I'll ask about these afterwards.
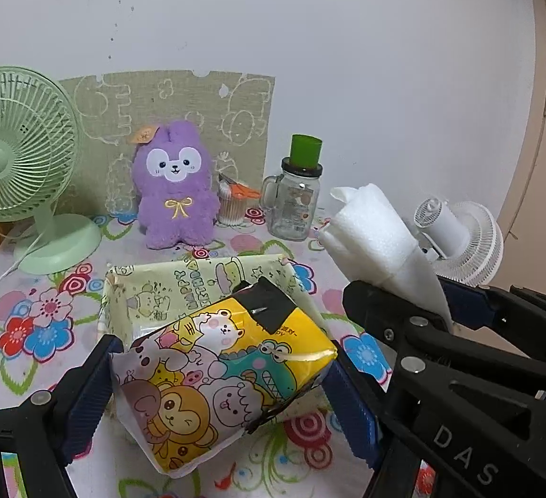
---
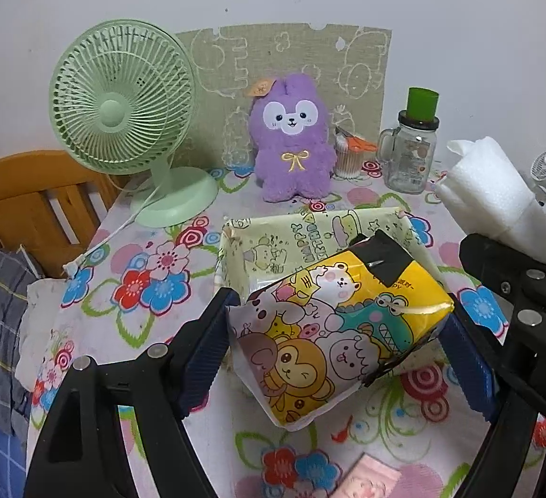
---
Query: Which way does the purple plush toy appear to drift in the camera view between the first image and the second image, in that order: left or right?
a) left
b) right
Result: b
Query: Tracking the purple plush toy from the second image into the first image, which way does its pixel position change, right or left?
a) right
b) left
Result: b
